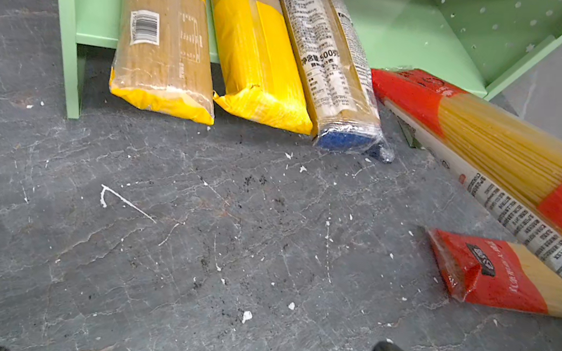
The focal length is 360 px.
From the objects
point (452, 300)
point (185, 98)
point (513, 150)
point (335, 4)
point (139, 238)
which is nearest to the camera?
point (185, 98)

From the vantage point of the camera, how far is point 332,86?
0.34 meters

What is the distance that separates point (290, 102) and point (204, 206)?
0.513ft

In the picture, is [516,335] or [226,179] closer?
[226,179]

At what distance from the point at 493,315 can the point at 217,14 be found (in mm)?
463

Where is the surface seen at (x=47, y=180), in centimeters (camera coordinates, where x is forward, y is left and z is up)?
(33.0, 24.1, -0.5)

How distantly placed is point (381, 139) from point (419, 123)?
1.77 inches

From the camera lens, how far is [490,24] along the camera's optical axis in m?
0.52

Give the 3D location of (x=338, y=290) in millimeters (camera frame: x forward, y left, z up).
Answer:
(427, -57, -117)

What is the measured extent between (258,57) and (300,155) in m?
0.21

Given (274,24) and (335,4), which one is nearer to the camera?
(274,24)

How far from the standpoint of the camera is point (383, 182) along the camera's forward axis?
0.55 meters

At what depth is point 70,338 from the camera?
0.28m

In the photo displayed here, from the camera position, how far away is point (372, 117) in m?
0.34

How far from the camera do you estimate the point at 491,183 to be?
12.89 inches

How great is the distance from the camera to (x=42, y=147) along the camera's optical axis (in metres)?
0.34

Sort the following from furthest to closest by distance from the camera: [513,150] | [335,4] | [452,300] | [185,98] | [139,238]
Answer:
[452,300] > [335,4] > [139,238] > [513,150] > [185,98]

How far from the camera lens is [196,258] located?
0.37m

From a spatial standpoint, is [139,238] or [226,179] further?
[226,179]

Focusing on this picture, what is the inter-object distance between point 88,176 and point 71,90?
0.09 metres

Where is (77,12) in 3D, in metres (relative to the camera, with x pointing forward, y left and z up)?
(0.291, 0.183, 0.140)

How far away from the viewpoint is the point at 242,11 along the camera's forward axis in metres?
0.34

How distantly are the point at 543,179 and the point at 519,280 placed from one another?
0.802 ft
